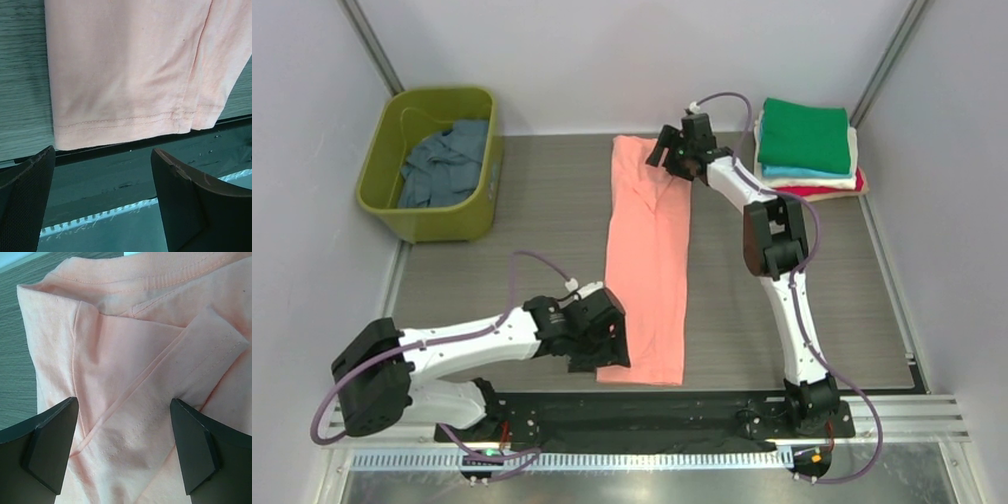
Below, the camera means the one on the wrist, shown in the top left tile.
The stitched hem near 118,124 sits 38 mm from the gripper's fingertips.
